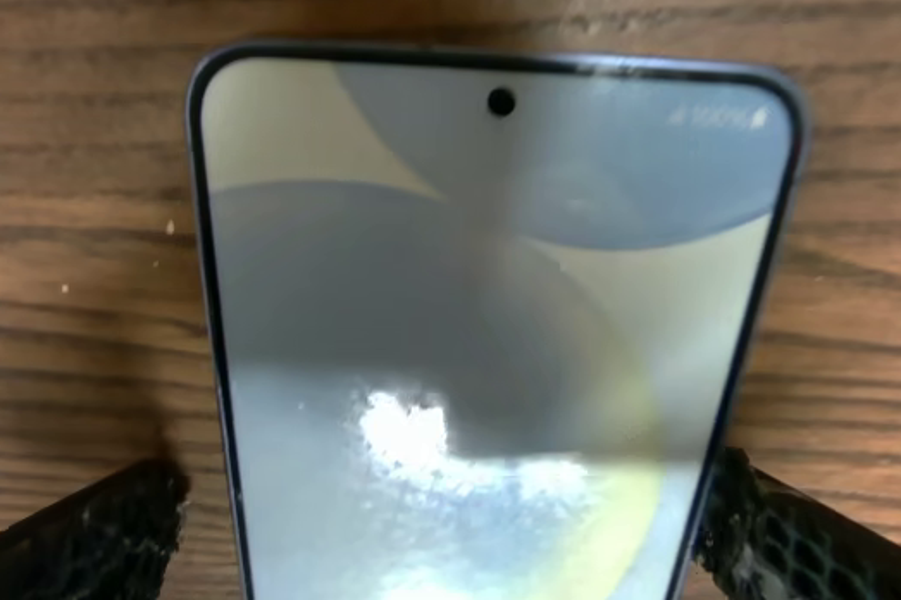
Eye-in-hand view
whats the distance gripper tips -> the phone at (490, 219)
0.048 meters.
